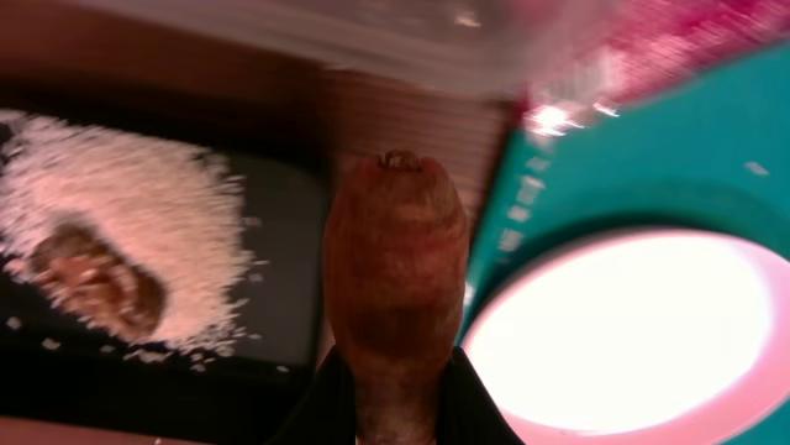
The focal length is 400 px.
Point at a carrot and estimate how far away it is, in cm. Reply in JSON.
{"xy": [396, 235], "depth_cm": 6.6}
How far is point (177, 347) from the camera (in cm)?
24.9
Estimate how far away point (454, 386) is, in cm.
7.3
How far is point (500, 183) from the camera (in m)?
0.19
